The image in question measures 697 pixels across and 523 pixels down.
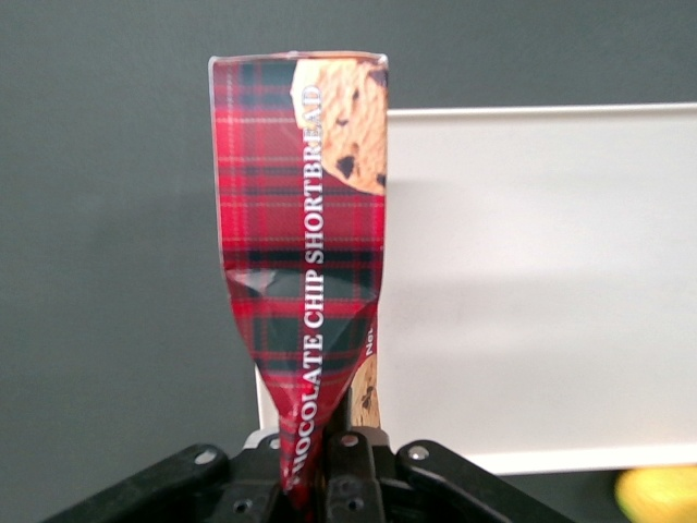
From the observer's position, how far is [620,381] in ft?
1.05

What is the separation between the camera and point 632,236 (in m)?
0.30

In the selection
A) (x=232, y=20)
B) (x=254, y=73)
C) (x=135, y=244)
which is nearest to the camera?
(x=254, y=73)

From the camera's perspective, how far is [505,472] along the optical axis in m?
0.33

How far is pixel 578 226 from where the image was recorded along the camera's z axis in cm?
29.7

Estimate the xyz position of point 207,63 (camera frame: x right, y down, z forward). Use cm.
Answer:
(-9.4, -13.2, 27.3)

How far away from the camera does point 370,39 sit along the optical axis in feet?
0.90

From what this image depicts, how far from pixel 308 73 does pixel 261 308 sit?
0.05 metres

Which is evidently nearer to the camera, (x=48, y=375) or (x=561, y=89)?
(x=561, y=89)

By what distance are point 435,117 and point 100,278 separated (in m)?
0.26

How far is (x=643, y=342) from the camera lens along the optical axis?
313mm

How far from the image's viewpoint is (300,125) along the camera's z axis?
93 mm

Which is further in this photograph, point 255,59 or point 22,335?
point 22,335

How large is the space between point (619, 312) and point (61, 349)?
408 millimetres

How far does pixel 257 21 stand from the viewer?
268 millimetres

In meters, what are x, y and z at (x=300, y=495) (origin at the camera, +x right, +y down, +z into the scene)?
(-0.013, 0.056, 0.103)

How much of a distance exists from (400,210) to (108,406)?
259 millimetres
